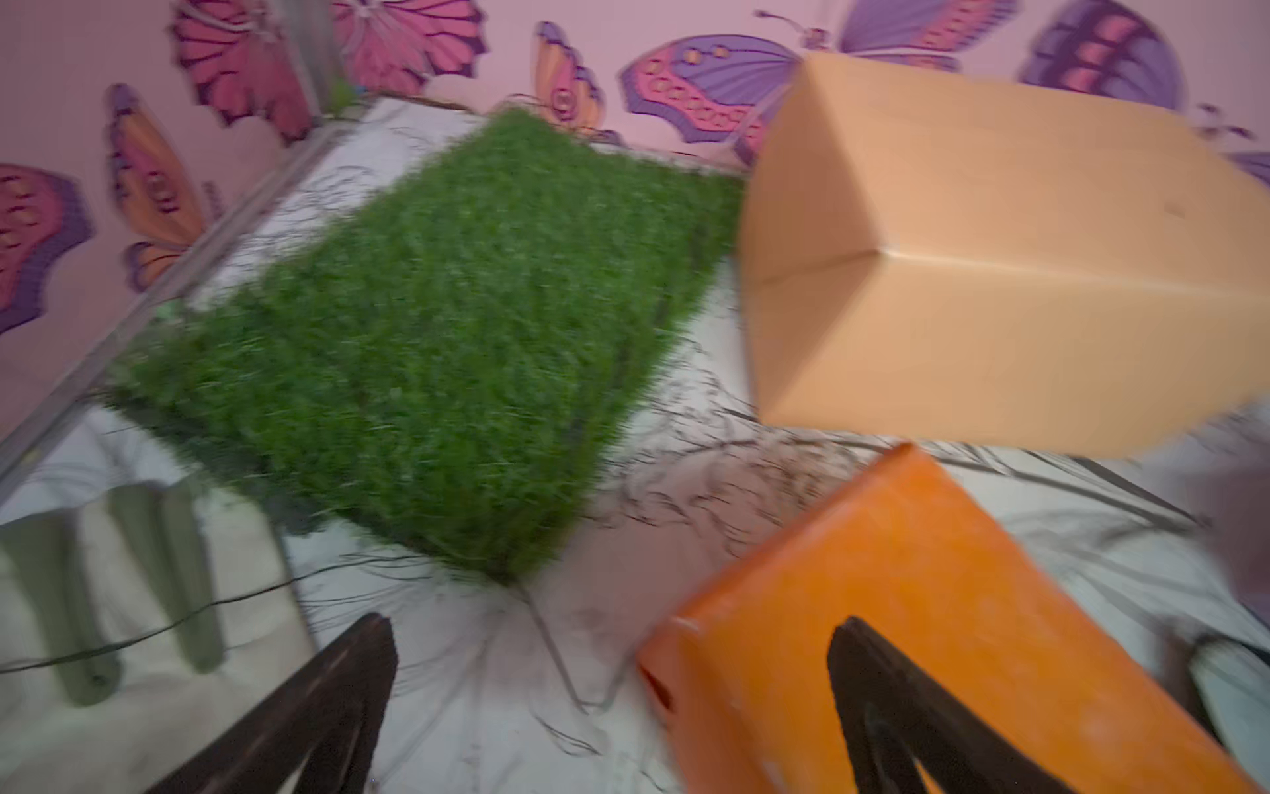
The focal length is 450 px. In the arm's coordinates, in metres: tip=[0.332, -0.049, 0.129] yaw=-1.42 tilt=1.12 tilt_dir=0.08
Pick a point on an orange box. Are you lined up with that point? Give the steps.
Orange box: pixel (1003, 246)
Going straight down, the gripper lands at: (577, 696)
Offset right in the picture ≈ 0.159 m
Offset up in the picture ≈ 0.135 m
Picture right, in the arm's axes = (cos(yaw), sin(yaw)) = (cos(-1.42), sin(-1.42)) = (0.150, -0.989)
Picture up, in the arm's axes = (-sin(yaw), cos(yaw)) = (0.989, 0.150)
Move = offset right * picture right + offset up * picture up = 0.159 * (0.150, -0.989) + 0.135 * (0.989, 0.150) = (0.157, -0.137) m
Goal = tip + move = (0.332, -0.049) + (0.157, -0.137) = (0.489, -0.186) m
Length of the move = sqrt(0.157^2 + (-0.137)^2) = 0.208 m
Lined up (within 0.02 m)? 0.208 >= 0.02, so no
